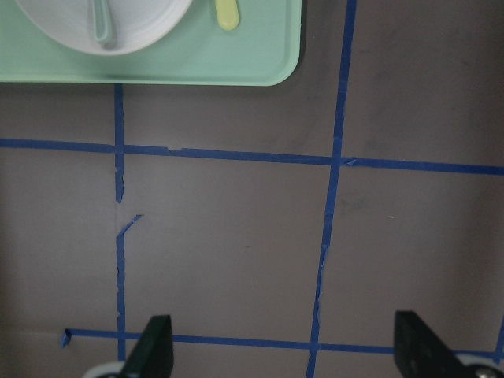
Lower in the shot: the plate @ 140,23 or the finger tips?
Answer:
The finger tips
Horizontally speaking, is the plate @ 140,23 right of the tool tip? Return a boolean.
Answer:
False
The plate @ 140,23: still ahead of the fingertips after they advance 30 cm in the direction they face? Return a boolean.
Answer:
False
